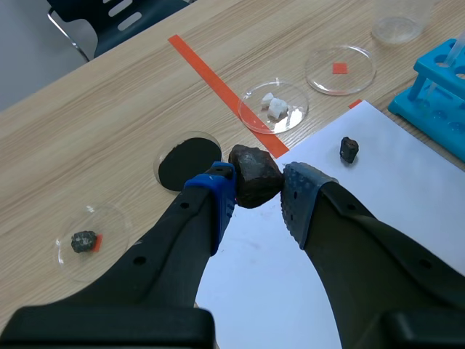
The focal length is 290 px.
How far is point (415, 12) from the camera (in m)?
0.377
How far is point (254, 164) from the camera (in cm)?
14.1
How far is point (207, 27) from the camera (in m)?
0.501
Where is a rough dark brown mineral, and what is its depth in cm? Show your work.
Pixel: (260, 179)
Edge pixels: (251, 148), (263, 203)
Apparent size = √((263 − 251)² + (203 − 148)²) = 56 px
True size ≈ 2.9 cm
Depth = focal length × true size ÷ apparent size = 290 × 2.9 ÷ 56 = 15.0 cm
